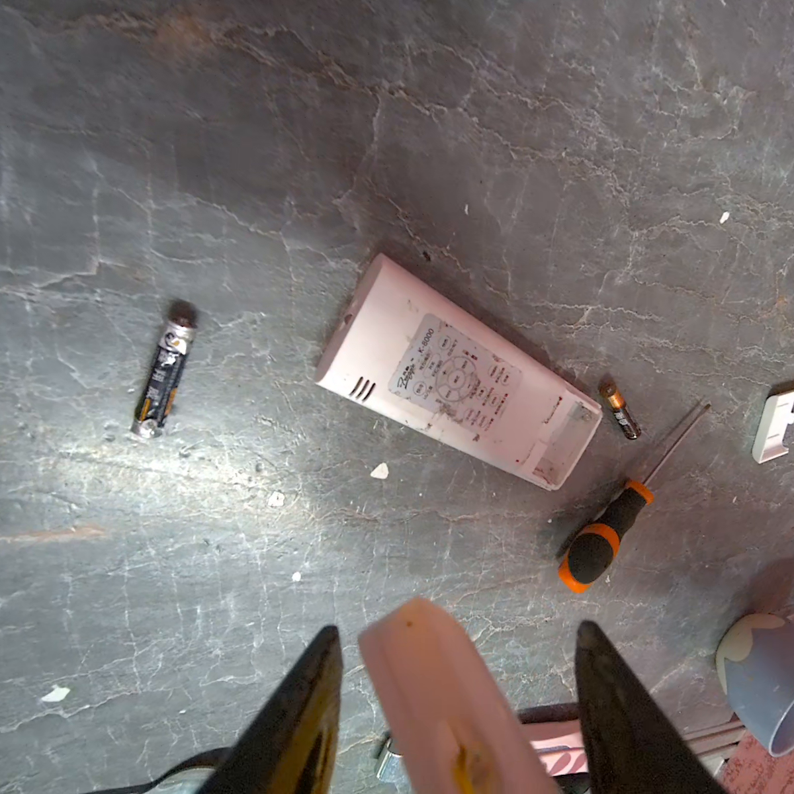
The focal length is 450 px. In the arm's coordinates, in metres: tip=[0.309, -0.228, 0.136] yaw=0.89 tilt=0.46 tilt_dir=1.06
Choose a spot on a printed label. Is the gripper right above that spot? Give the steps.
Printed label: pixel (451, 376)
Spot straight below the gripper: (448, 642)
Offset right in the image ≈ 0.051 m
Offset up in the image ≈ 0.015 m
Image right, in the arm's axes = (cos(yaw), sin(yaw)) = (cos(0.89), sin(0.89)) = (0.629, 0.777)
Image up, in the arm's axes = (-sin(yaw), cos(yaw)) = (-0.777, 0.629)
Move = offset right * image right + offset up * image up = 0.051 * (0.629, 0.777) + 0.015 * (-0.777, 0.629) = (0.020, 0.049) m
Target = tip + move = (0.309, -0.228) + (0.020, 0.049) = (0.329, -0.179) m
Length of the move = sqrt(0.020^2 + 0.049^2) = 0.053 m
Lined up (within 0.02 m)? 0.053 >= 0.02, so no
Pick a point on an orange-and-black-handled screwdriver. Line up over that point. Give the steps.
Orange-and-black-handled screwdriver: pixel (597, 541)
Spot straight below the gripper: (448, 642)
Offset right in the image ≈ 0.154 m
Offset up in the image ≈ -0.107 m (measured in the arm's xy plane; from this camera angle, the point appears above the landing spot)
Image right, in the arm's axes = (cos(yaw), sin(yaw)) = (cos(0.89), sin(0.89)) = (0.629, 0.777)
Image up, in the arm's axes = (-sin(yaw), cos(yaw)) = (-0.777, 0.629)
Move = offset right * image right + offset up * image up = 0.154 * (0.629, 0.777) + (-0.107) * (-0.777, 0.629) = (0.180, 0.052) m
Target = tip + move = (0.309, -0.228) + (0.180, 0.052) = (0.489, -0.176) m
Length of the move = sqrt(0.180^2 + 0.052^2) = 0.187 m
Lined up before the move (within 0.02 m)? 0.187 >= 0.02, so no
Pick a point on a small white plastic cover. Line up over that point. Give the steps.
Small white plastic cover: pixel (777, 409)
Spot straight below the gripper: (448, 642)
Offset right in the image ≈ 0.343 m
Offset up in the image ≈ -0.061 m (measured in the arm's xy plane; from this camera angle, the point appears above the landing spot)
Image right, in the arm's axes = (cos(yaw), sin(yaw)) = (cos(0.89), sin(0.89)) = (0.629, 0.777)
Image up, in the arm's axes = (-sin(yaw), cos(yaw)) = (-0.777, 0.629)
Move = offset right * image right + offset up * image up = 0.343 * (0.629, 0.777) + (-0.061) * (-0.777, 0.629) = (0.263, 0.228) m
Target = tip + move = (0.309, -0.228) + (0.263, 0.228) = (0.572, 0.000) m
Length of the move = sqrt(0.263^2 + 0.228^2) = 0.348 m
Lined up before the move (within 0.02 m)? 0.348 >= 0.02, so no
